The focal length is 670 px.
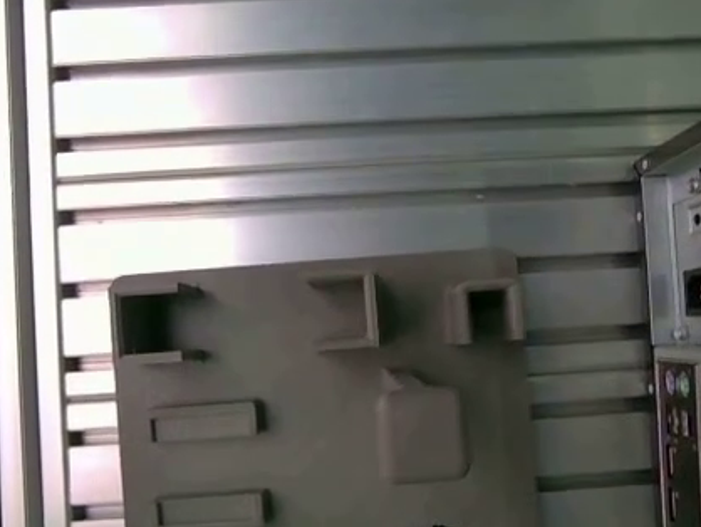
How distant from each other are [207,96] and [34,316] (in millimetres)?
152

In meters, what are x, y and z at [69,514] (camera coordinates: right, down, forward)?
(-0.150, 0.134, 0.351)

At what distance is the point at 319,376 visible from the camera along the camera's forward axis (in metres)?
0.35

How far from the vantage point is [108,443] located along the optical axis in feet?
1.16

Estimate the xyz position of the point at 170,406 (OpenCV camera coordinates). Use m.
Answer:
(-0.092, 0.074, 0.340)

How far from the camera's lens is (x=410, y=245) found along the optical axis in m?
0.36

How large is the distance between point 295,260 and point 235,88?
10.0cm

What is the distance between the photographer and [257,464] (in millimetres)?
344

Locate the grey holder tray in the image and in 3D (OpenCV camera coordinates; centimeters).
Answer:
[314,405], at (-1.9, 7.5, 34.6)

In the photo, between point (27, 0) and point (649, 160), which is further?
point (27, 0)

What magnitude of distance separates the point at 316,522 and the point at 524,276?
172mm

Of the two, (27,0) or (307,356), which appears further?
(27,0)

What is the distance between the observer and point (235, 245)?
1.186 feet

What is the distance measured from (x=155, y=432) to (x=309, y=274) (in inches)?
4.56

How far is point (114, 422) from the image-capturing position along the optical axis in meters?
0.35

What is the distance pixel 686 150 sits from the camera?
0.30 m

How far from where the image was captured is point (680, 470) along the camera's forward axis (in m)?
0.32
